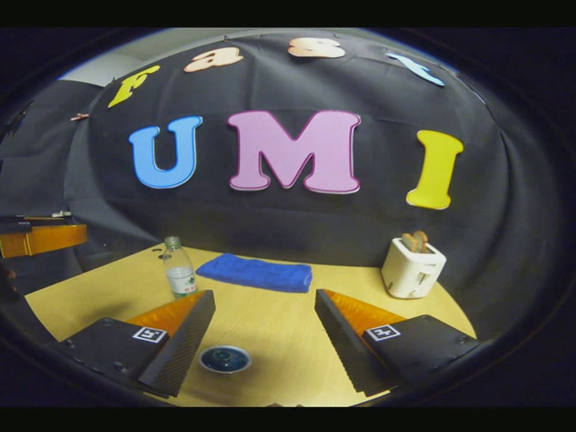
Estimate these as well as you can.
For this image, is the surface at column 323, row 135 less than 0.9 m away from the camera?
yes

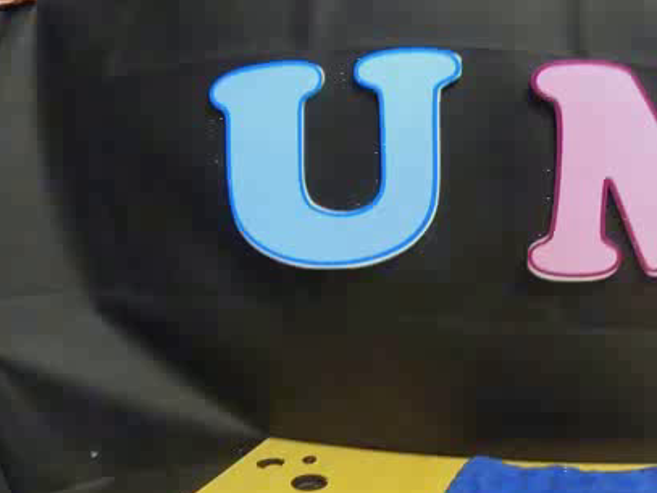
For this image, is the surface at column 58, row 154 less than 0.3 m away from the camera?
no

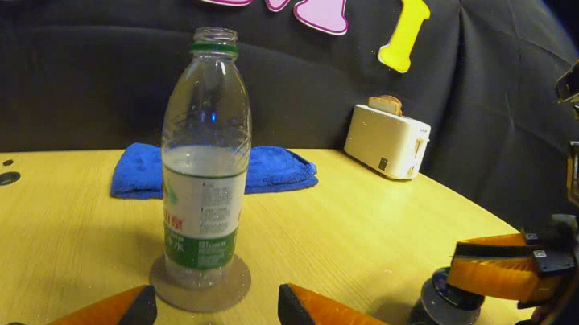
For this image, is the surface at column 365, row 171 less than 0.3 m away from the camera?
no

